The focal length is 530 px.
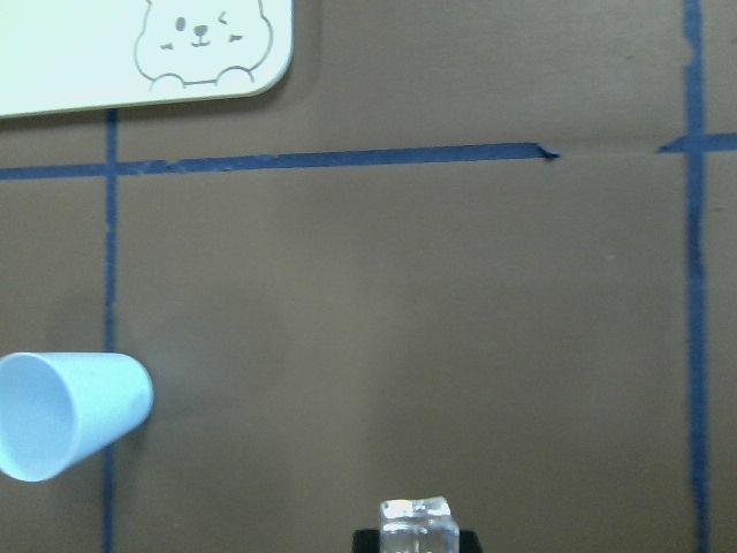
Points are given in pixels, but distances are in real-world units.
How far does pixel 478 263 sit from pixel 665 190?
112mm

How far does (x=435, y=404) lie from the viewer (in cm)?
33.5

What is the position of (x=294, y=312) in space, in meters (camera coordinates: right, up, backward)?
(-0.051, -0.026, -0.361)

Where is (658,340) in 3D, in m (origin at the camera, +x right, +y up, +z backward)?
(0.164, -0.037, -0.303)

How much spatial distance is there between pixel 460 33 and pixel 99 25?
0.903 ft

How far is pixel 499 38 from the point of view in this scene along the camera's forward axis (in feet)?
1.080

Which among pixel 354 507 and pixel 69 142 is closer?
pixel 354 507

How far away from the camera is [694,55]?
0.984ft

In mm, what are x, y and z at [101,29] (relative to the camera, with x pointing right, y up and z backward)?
(-205, 187, -405)

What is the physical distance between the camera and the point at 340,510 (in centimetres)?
35.0

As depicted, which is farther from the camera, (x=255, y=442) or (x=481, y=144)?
(x=255, y=442)

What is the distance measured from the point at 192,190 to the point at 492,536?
0.999ft

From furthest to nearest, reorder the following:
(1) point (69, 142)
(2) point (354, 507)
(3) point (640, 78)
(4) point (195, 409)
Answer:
(1) point (69, 142) → (4) point (195, 409) → (2) point (354, 507) → (3) point (640, 78)

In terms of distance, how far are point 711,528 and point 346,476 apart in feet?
0.697

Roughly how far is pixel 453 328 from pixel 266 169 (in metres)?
0.167

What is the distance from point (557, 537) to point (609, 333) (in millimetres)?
125

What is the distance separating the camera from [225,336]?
0.375 metres

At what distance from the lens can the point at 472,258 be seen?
0.331 meters

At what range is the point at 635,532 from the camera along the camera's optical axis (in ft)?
0.996

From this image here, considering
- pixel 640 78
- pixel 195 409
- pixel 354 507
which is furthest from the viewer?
pixel 195 409

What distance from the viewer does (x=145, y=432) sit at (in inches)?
15.37

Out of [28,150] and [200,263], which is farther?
[28,150]

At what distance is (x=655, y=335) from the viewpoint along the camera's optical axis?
11.92 inches
